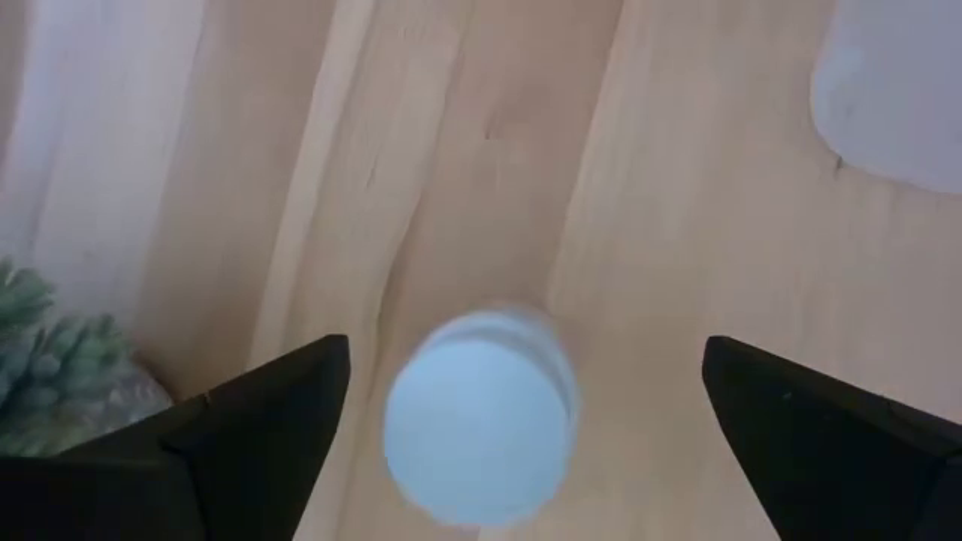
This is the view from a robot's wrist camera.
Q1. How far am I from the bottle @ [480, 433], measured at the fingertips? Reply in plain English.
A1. It measures 2.9 cm.

